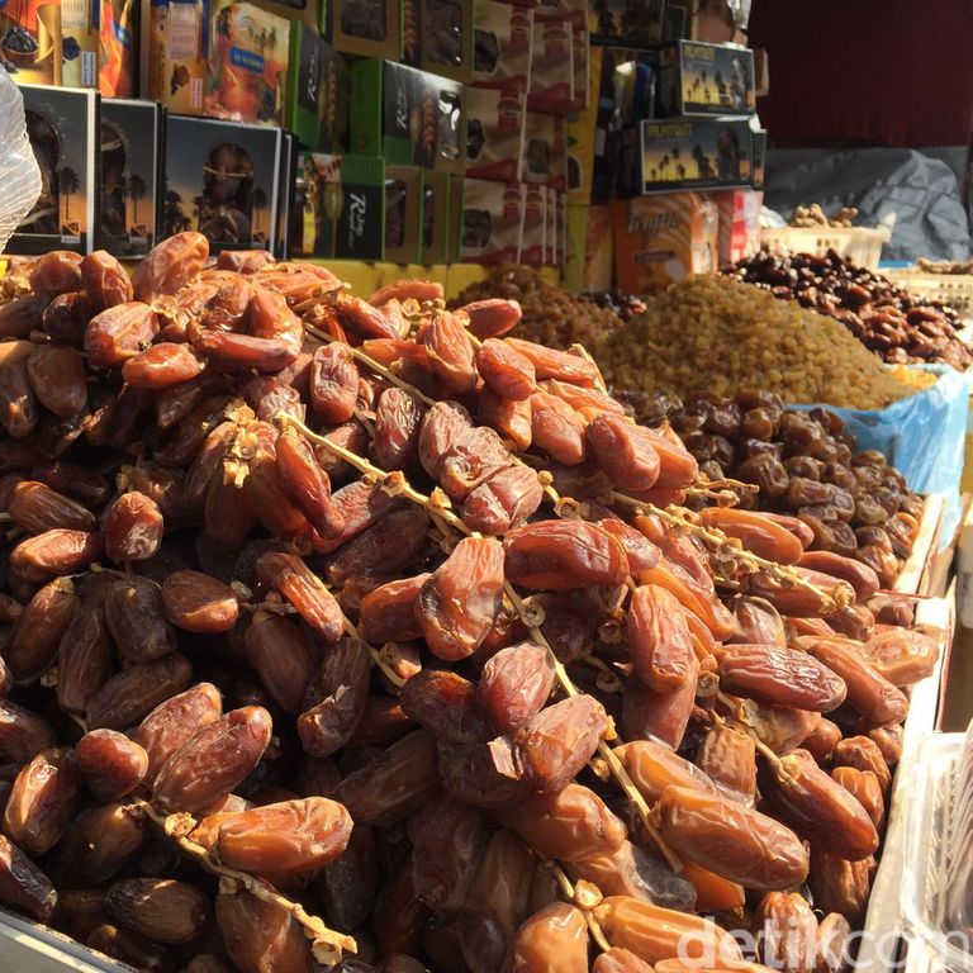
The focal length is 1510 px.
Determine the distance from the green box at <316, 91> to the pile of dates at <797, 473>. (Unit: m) 0.77 meters
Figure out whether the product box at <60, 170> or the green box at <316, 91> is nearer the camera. the product box
